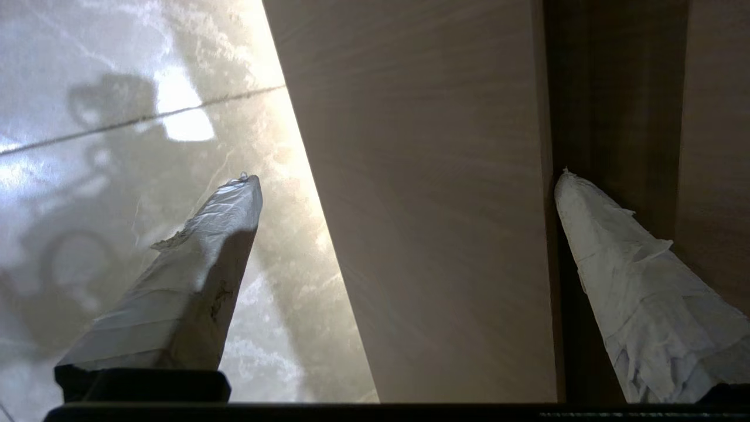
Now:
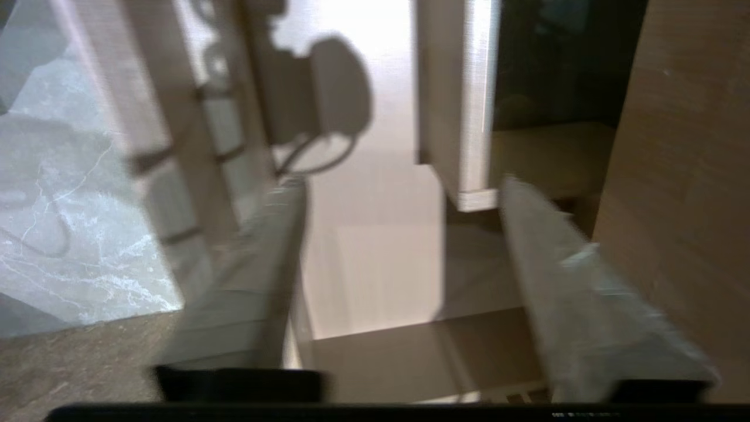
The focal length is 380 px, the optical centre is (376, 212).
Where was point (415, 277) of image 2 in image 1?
out of view
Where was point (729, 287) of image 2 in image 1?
out of view
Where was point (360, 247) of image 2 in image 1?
out of view
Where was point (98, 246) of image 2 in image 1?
out of view
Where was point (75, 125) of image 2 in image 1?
out of view
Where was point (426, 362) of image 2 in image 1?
out of view
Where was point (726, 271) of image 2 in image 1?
out of view
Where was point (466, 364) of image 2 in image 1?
out of view
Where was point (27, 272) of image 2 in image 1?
out of view
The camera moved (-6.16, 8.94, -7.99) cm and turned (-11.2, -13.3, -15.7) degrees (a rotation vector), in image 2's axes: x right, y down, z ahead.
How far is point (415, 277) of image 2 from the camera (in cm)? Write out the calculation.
Match in image 1: out of view, so can't triangulate
Depth by eye ≈ 51.3 cm
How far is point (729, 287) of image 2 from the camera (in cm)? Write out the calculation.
Match in image 1: out of view, so can't triangulate
Depth by eye ≈ 18.5 cm
